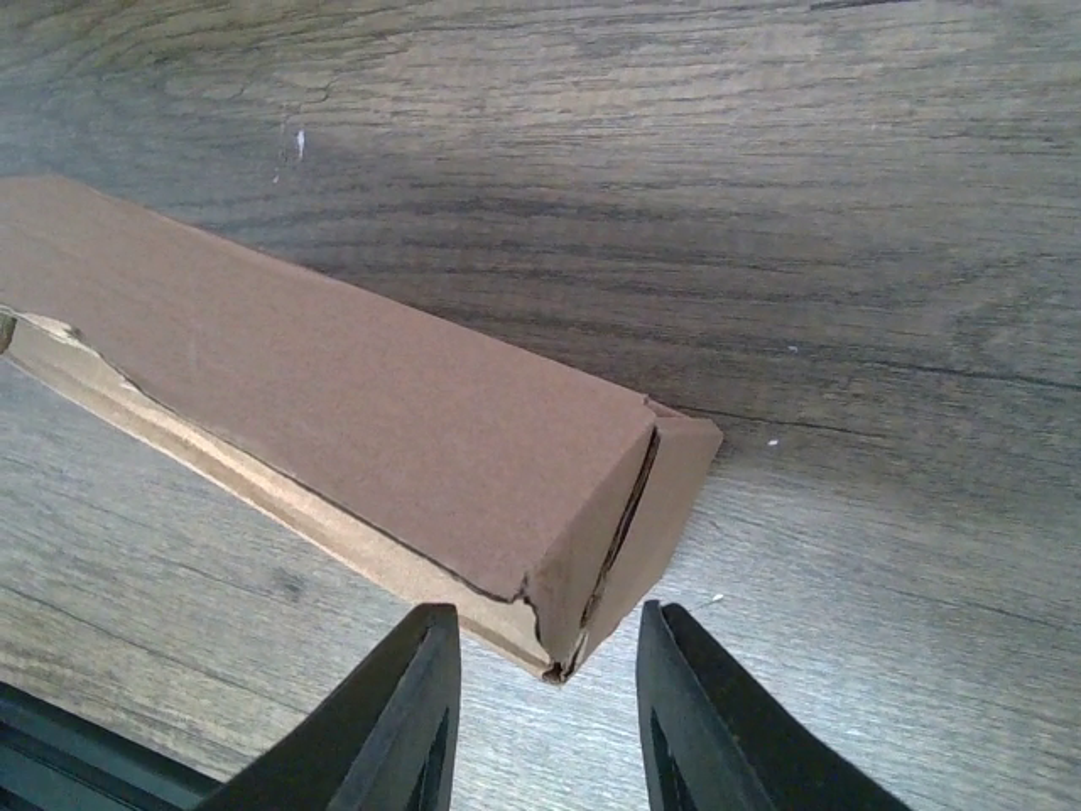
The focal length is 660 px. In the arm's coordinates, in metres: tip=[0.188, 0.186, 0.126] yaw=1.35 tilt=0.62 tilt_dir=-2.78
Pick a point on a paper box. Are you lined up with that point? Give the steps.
Paper box: at (509, 485)
Spot straight below the gripper: (571, 626)
Offset right in the image: about -0.005 m
Offset up in the image: about 0.022 m
Image right, in the arm's axes = (cos(yaw), sin(yaw)) = (cos(1.35), sin(1.35)) = (0.219, 0.976)
Image up, in the arm's axes = (-sin(yaw), cos(yaw)) = (-0.976, 0.219)
Move = offset right * image right + offset up * image up = -0.005 * (0.219, 0.976) + 0.022 * (-0.976, 0.219) = (-0.023, 0.000) m
New position = tip + move = (0.188, 0.186) + (-0.023, 0.000) = (0.165, 0.186) m
Length of the move = sqrt((-0.023)^2 + 0.000^2) = 0.023 m
Lined up (within 0.02 m)? 0.023 >= 0.02, so no
